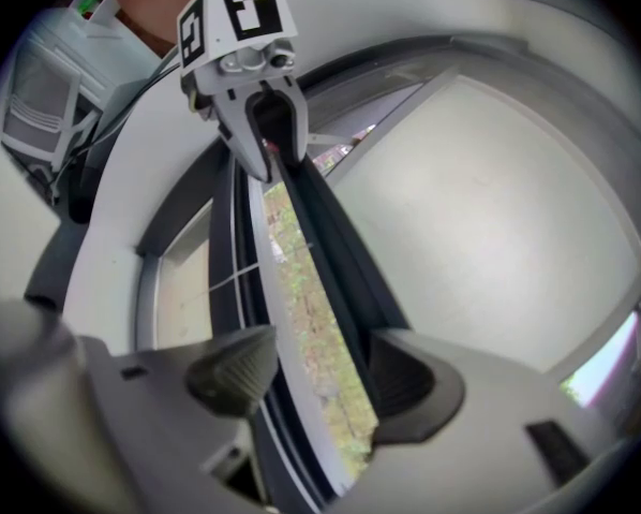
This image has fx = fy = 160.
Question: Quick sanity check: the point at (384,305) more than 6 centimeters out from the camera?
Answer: Yes

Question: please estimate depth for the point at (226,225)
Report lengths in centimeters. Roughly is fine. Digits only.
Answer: 21

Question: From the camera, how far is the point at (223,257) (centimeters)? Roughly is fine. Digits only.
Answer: 20

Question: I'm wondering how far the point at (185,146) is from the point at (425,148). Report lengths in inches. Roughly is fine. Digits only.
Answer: 27

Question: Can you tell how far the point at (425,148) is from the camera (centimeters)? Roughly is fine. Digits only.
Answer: 35

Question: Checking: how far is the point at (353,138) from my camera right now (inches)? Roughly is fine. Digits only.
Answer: 18

